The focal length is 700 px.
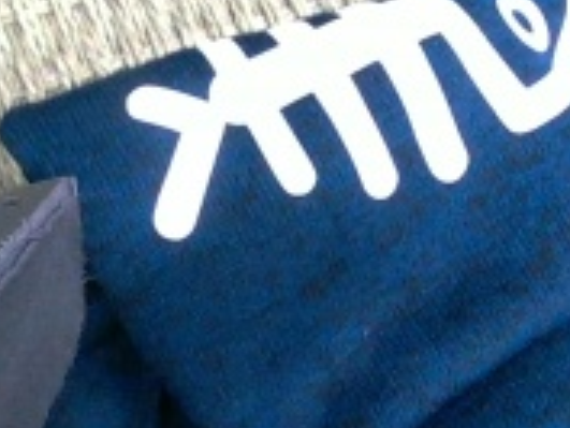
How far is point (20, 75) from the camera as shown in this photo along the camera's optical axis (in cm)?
21.9

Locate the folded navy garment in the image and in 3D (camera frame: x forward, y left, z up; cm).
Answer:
(400,275), at (17.0, -2.8, -1.4)

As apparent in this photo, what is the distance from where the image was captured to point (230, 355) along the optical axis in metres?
0.162

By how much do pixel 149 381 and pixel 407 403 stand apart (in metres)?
0.064

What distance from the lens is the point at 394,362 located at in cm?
16.3

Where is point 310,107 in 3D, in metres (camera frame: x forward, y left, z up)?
(0.176, -0.006, 0.027)

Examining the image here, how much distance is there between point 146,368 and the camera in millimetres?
177

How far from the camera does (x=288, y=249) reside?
0.552 ft

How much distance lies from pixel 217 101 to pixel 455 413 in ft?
0.304

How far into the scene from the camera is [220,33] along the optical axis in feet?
0.775

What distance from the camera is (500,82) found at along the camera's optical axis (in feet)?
0.613

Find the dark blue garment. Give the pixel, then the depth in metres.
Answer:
(433, 323), 0.167 metres

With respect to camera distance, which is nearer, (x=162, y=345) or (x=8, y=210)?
(x=8, y=210)

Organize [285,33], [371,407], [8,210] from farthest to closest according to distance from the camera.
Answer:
[285,33]
[371,407]
[8,210]

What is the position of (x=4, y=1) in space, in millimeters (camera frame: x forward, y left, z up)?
(225, 92, 70)

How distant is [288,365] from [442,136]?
6.9cm

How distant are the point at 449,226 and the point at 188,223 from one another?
0.210 ft

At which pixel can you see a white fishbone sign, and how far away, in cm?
[423, 104], 18.0 cm

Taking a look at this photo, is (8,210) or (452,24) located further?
(452,24)

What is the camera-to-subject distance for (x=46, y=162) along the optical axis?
16.8 cm
